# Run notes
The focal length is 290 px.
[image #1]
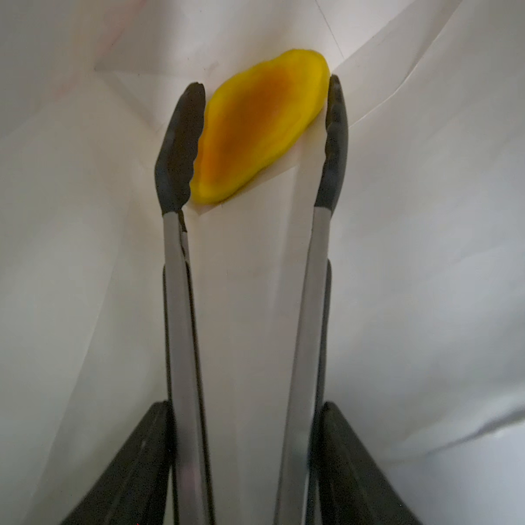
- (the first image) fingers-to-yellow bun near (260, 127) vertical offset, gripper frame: 6.8 cm up.
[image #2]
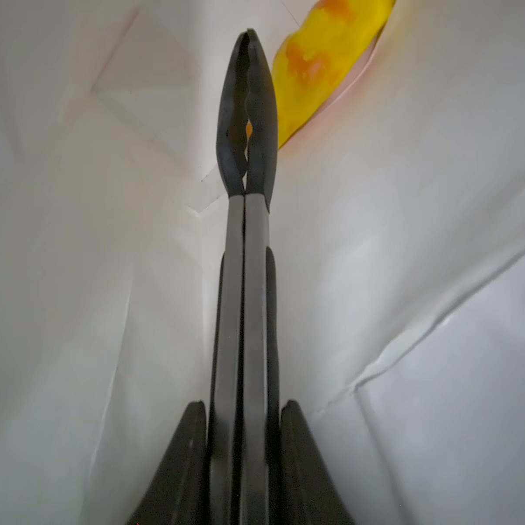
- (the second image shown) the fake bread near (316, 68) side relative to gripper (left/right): Right.
